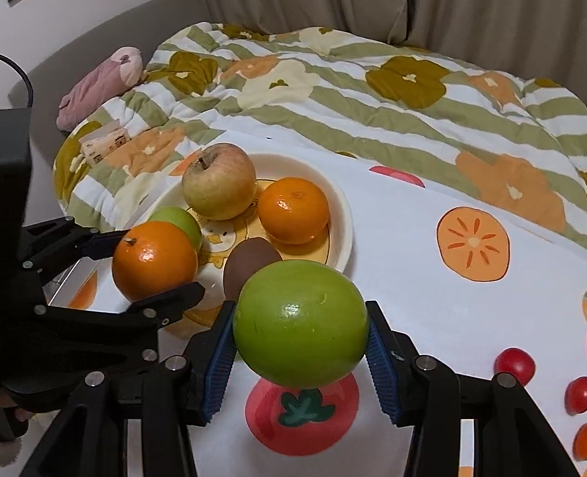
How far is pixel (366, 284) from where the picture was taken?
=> 22.5 centimeters
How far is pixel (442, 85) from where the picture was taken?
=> 61.9 centimeters
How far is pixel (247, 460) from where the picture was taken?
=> 15.7 centimeters
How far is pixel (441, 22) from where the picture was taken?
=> 76.8 centimeters
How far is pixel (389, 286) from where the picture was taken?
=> 22.1 centimeters
